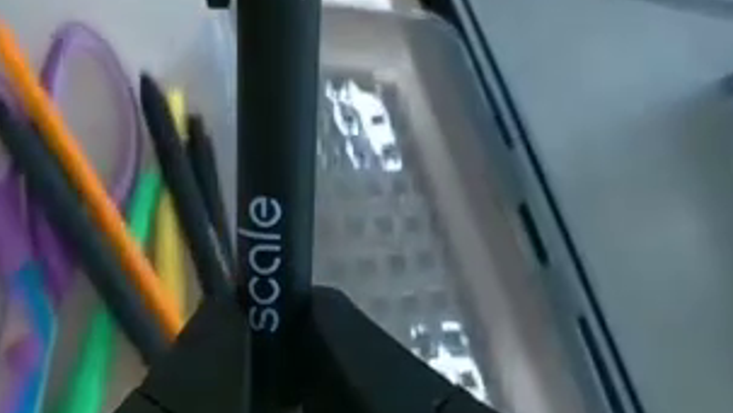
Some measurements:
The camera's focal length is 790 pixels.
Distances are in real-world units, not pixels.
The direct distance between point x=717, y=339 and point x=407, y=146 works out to 2.14 metres.
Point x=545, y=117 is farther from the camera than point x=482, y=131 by 1.82 metres.
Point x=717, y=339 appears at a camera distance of 2.28 metres.
